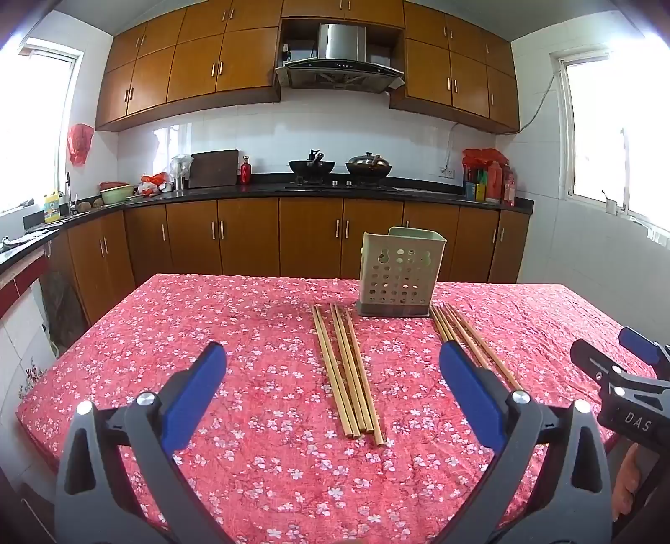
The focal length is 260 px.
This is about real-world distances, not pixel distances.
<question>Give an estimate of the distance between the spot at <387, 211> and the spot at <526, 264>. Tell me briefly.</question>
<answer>About 1.32 m, straight-line.</answer>
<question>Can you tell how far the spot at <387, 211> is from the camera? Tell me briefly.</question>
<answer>Roughly 1.51 m from the viewpoint.</answer>
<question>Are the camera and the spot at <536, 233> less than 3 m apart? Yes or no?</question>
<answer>yes</answer>
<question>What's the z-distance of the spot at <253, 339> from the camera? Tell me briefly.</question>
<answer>0.35 m from the camera.</answer>
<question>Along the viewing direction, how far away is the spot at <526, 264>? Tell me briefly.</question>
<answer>Estimated at 1.70 m.</answer>
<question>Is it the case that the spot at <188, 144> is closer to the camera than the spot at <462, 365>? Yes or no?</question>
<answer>no</answer>
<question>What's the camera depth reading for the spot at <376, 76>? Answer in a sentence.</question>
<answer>It's roughly 1.36 m from the lens.</answer>
